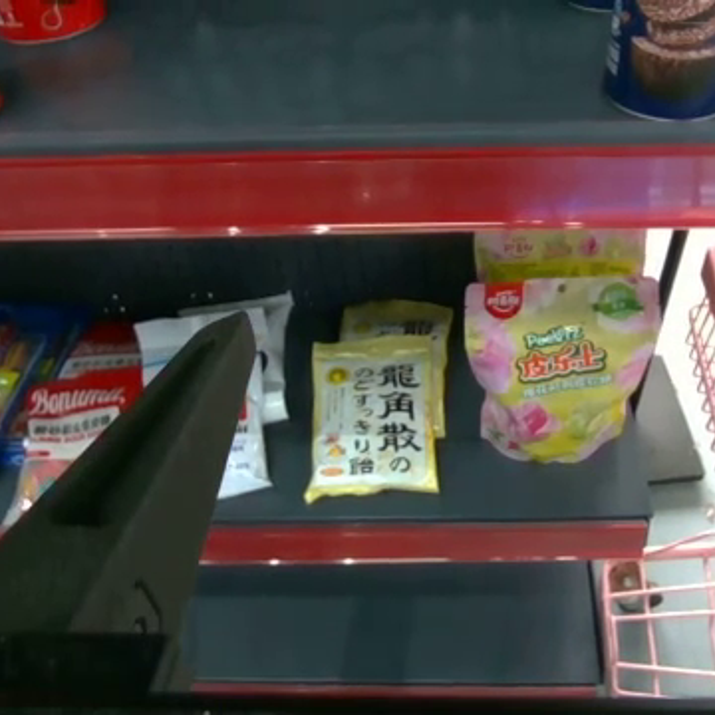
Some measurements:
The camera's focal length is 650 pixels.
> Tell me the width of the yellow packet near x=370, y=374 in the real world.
Approx. 120 millimeters.
